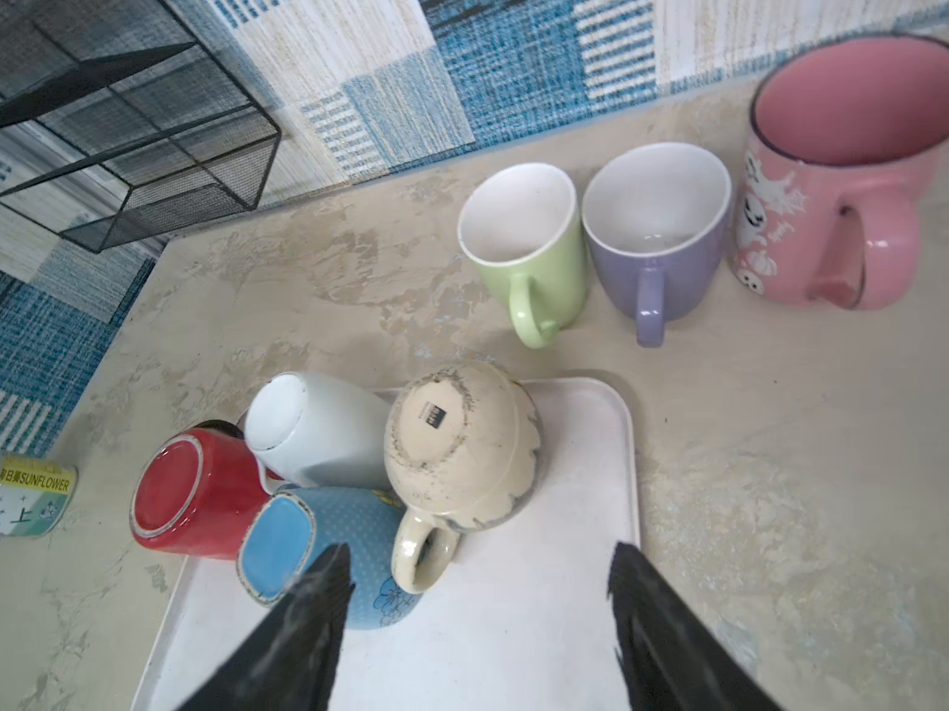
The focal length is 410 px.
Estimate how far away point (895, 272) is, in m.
0.18
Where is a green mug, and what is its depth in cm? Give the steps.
Pixel: (526, 214)
Edge pixels: (491, 176), (580, 311)
Size in the image = sqrt((580 - 491)**2 + (311 - 176)**2) = 162 px
True size ~ 11.7 cm
Depth = focal length * true size / size in the image = 410 * 11.7 / 162 = 29.6 cm
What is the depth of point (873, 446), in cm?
23.4
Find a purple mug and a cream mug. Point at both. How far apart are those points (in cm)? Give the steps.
Purple mug: at (673, 263), depth ~ 24.3 cm
Cream mug: at (464, 462), depth ~ 22.8 cm
Gap across the image ~ 16.1 cm
Depth gap = 24.3 - 22.8 = 1.5 cm
Distance = sqrt(gap across the image**2 + depth gap**2) = sqrt(16.1**2 + 1.5**2) = 16.2 cm
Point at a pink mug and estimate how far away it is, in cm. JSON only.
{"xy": [857, 112], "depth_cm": 23.0}
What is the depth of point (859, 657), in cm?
20.1
